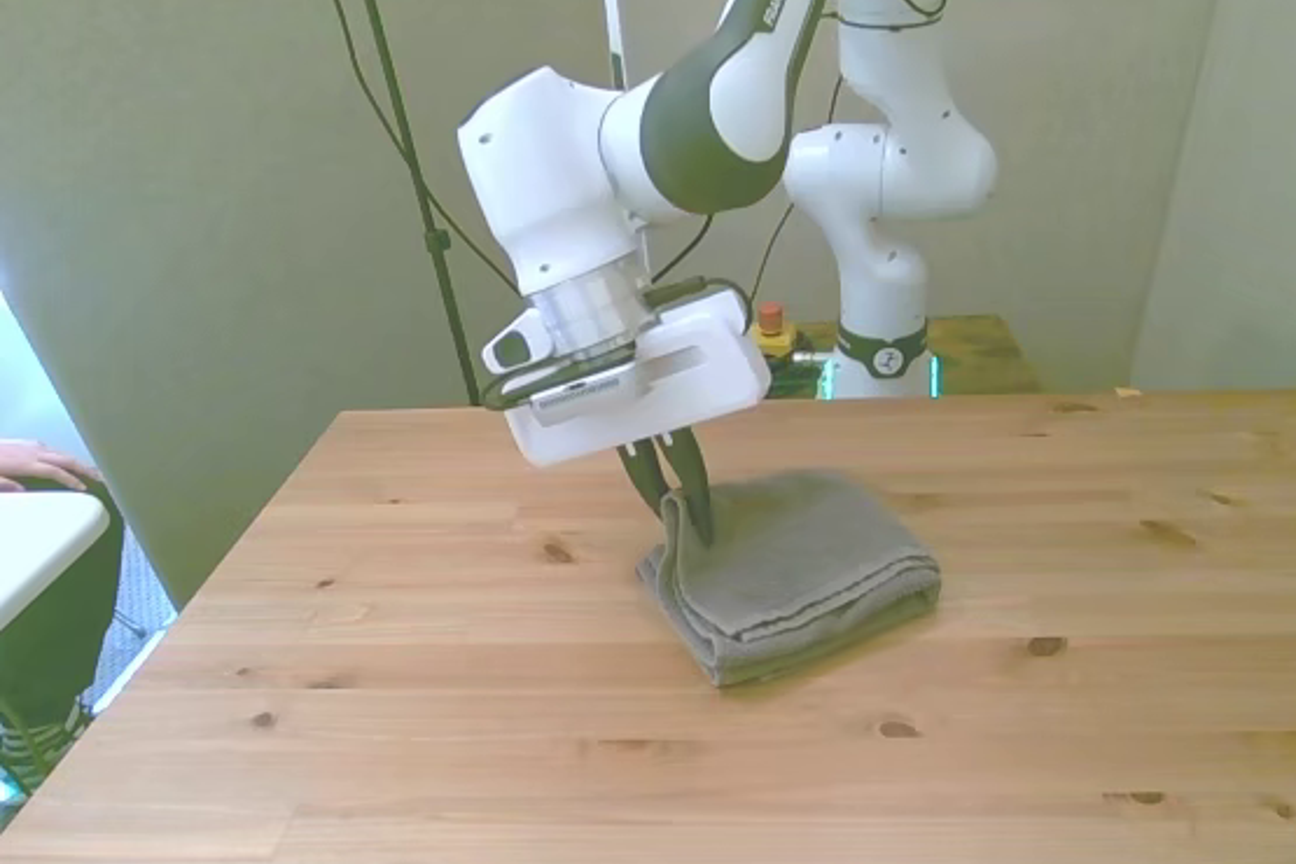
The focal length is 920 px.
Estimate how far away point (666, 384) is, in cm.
65.0
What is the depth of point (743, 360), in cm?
62.9
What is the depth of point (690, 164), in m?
0.571
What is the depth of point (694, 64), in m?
0.566
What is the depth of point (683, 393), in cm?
65.0
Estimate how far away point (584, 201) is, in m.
0.603
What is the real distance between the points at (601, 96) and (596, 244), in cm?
11.1
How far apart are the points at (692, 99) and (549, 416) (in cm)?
25.1
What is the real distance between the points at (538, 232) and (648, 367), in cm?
11.7
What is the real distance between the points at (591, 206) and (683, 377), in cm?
12.8
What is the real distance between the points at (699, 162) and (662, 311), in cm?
11.2
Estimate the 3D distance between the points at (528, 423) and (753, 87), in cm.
28.9
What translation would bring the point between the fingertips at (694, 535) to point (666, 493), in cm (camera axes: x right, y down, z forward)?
-2.1, -3.3, -0.6
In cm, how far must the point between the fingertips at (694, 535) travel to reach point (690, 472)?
6.2
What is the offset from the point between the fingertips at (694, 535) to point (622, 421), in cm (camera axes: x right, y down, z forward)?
-5.0, -8.7, -4.9
